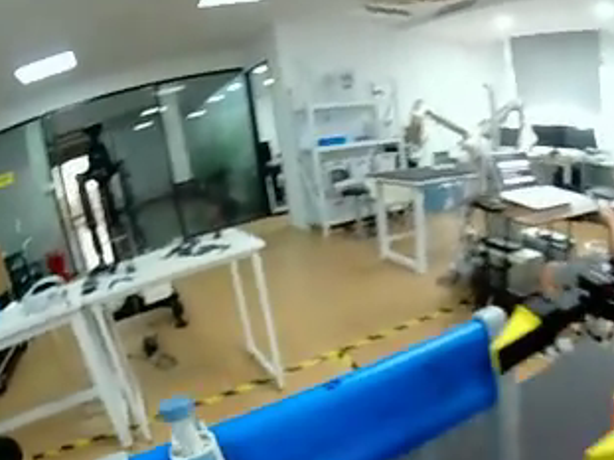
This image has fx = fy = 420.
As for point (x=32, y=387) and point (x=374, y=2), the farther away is point (x=374, y=2).
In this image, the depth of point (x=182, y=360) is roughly 2.40 meters.
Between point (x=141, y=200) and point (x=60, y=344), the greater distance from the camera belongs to point (x=141, y=200).
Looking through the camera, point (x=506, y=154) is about 2.15 meters away.
